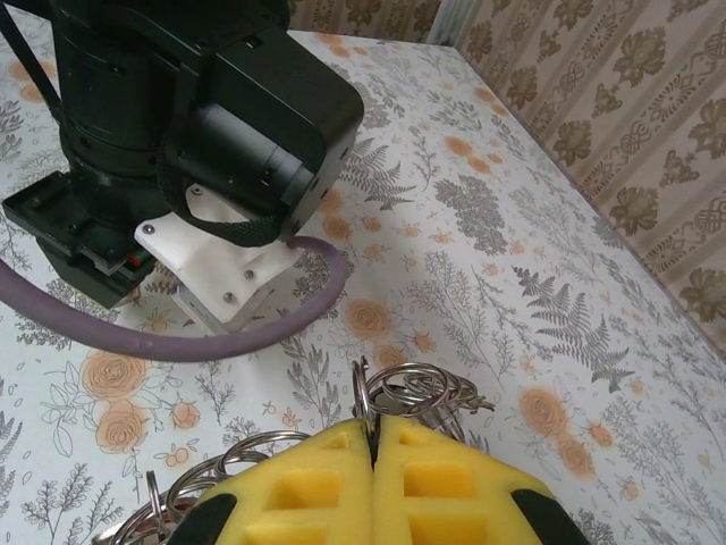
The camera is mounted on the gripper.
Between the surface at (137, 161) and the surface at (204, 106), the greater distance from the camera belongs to the surface at (137, 161).
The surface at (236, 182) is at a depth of 17.2 cm.
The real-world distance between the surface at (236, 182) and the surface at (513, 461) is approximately 30.4 cm.
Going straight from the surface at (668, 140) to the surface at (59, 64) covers 63.2 cm.
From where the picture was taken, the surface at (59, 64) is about 17.1 cm away.
